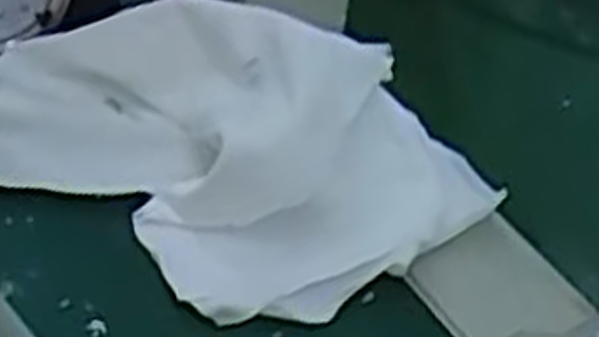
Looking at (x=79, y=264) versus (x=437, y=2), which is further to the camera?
(x=437, y=2)

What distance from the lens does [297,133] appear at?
0.34 metres

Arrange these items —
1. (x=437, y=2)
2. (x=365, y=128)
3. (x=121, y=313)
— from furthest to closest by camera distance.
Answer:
(x=437, y=2) → (x=365, y=128) → (x=121, y=313)

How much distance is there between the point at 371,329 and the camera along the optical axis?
32.8 centimetres

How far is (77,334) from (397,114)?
112mm

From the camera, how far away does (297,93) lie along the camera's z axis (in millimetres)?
342

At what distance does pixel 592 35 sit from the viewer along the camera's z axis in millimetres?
660

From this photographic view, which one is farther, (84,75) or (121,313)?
(84,75)

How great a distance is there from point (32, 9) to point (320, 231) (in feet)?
0.39

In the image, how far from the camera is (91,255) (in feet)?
1.08

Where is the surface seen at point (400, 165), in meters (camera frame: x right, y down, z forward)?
(0.028, -0.001, 0.354)

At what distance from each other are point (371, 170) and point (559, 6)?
1.085 feet

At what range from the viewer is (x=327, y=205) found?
13.47 inches

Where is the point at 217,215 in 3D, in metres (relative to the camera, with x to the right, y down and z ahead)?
(-0.021, 0.012, 0.336)

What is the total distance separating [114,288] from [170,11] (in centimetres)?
9.6

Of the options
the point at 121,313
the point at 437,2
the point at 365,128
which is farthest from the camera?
the point at 437,2

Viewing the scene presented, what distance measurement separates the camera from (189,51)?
1.256 ft

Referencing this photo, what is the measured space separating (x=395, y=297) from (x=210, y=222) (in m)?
0.05

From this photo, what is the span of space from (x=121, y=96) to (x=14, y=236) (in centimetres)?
6.1

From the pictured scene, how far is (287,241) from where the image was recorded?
1.094 ft

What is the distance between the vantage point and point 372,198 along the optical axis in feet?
1.14

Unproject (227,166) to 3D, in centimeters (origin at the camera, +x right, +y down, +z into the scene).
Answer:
(-1.8, 0.0, 33.0)

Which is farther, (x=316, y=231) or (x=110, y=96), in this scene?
(x=110, y=96)
